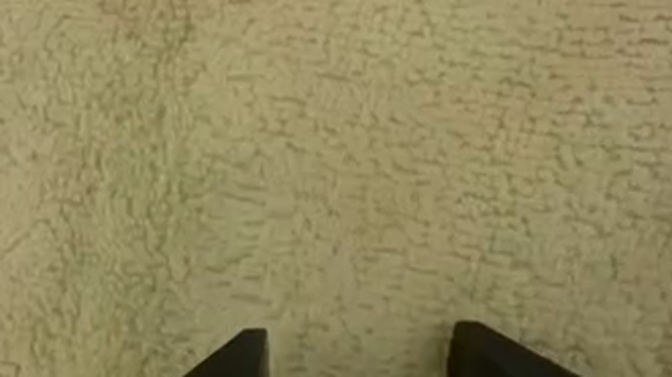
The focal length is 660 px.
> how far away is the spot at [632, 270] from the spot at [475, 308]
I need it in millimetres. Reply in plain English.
Roughly 25 millimeters in a straight line.
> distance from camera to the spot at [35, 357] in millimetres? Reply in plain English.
Approximately 127 millimeters.
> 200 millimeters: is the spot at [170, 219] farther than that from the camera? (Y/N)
N
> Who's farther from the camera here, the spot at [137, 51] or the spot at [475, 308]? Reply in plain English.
It's the spot at [137, 51].
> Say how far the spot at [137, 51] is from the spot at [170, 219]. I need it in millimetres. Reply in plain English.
34 millimeters
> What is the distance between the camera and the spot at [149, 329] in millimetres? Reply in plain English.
I'd estimate 122 millimeters.
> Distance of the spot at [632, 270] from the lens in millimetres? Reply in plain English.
Estimated at 105 millimeters.
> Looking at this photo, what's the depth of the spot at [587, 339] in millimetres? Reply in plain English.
Maybe 104 millimeters.
